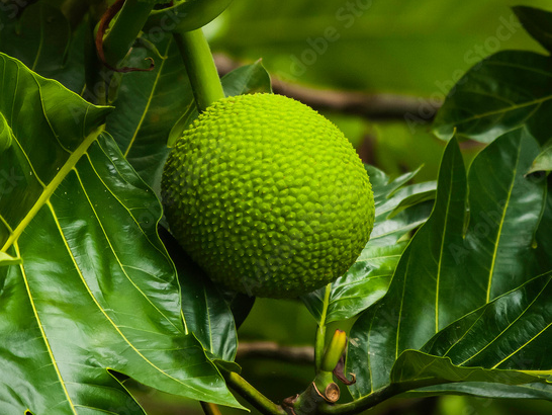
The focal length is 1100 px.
The green breadfruit fruit at pixel 267,195 is approximately fifteen centimetres in width.
From where the picture was taken, the green breadfruit fruit at pixel 267,195 is about seventy-seven centimetres away.
